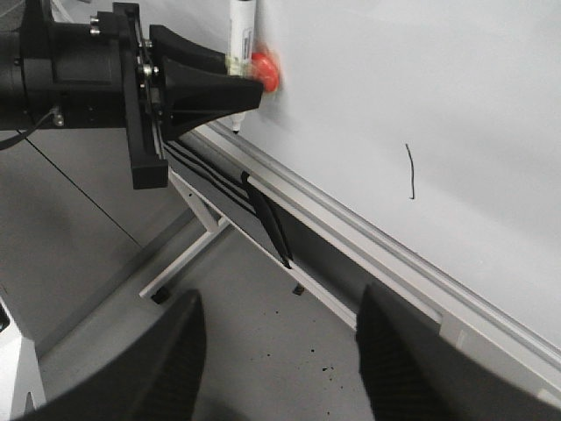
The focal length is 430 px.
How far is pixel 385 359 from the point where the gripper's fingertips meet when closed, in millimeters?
32

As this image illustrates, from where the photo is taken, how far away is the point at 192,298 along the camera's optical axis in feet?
0.338

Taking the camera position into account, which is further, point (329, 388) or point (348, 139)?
point (329, 388)

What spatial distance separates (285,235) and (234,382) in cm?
64.2

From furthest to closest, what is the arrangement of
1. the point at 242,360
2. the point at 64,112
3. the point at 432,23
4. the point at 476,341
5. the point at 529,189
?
1. the point at 242,360
2. the point at 476,341
3. the point at 64,112
4. the point at 529,189
5. the point at 432,23

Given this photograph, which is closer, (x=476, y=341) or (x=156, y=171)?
(x=156, y=171)

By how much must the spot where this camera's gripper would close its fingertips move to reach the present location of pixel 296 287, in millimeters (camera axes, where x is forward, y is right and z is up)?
(1156, 37, -223)

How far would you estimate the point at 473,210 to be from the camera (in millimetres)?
243

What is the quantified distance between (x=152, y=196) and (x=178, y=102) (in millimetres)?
1021

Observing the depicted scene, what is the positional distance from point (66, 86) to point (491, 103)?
0.703 ft

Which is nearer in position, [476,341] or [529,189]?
[529,189]

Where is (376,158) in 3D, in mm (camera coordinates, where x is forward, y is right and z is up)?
(280, 60, 28)

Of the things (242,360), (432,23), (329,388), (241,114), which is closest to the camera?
(432,23)

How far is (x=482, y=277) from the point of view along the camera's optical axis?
11.36 inches

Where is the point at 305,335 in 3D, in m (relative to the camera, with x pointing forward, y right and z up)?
(1.189, 0.059, -0.370)

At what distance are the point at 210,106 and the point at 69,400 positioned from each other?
9.36 inches

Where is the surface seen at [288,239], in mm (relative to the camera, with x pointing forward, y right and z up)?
(717, 8, -63)

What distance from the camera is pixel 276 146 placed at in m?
0.396

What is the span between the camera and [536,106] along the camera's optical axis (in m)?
0.168

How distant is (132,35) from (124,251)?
114.5cm

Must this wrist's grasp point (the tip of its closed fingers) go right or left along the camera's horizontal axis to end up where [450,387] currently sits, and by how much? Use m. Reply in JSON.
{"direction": "right", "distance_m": 0.025}

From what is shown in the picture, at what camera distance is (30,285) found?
1140mm

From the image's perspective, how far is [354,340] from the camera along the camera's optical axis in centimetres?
114.9

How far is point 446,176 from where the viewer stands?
239 mm

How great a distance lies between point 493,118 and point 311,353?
1067 millimetres

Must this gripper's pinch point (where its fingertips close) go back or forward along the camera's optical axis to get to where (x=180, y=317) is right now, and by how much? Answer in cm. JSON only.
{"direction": "back", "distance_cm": 2.4}

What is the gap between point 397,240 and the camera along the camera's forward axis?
0.352 m
